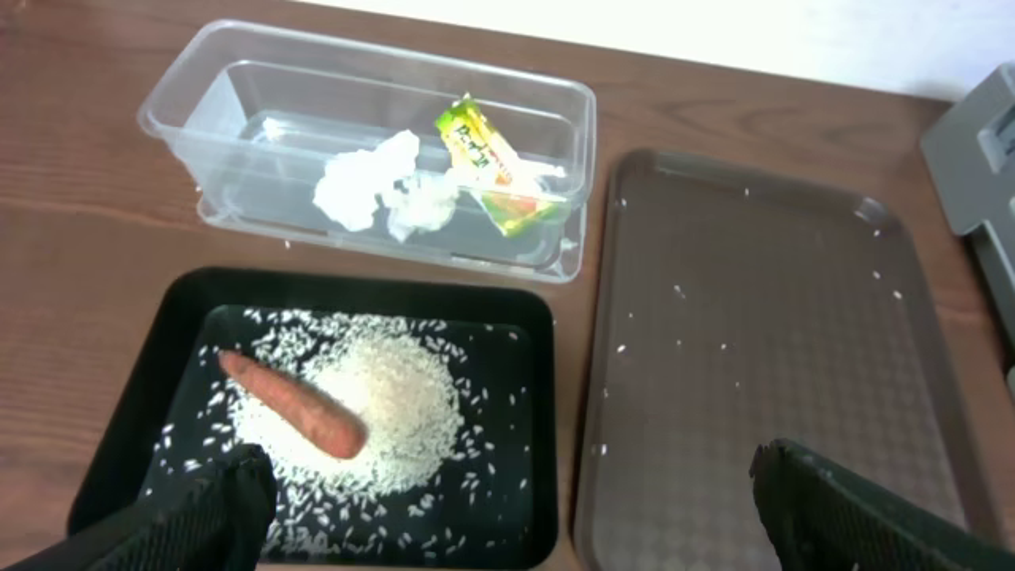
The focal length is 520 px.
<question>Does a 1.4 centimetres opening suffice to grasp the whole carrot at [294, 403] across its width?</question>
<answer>Nope.</answer>
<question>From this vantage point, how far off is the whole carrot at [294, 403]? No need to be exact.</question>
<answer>34 centimetres.</answer>
